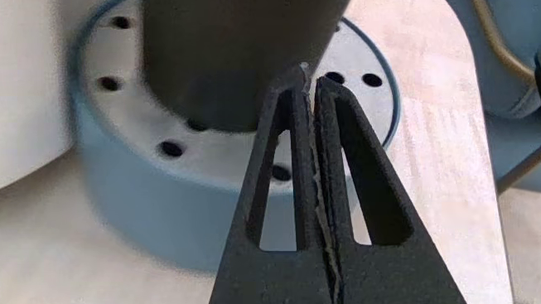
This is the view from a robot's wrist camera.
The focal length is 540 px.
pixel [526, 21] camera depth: 65cm
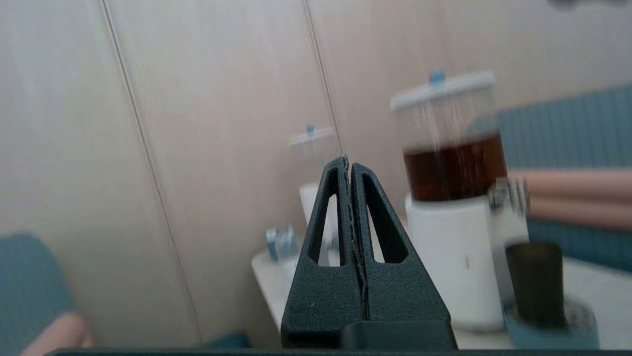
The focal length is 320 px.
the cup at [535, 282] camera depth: 49cm
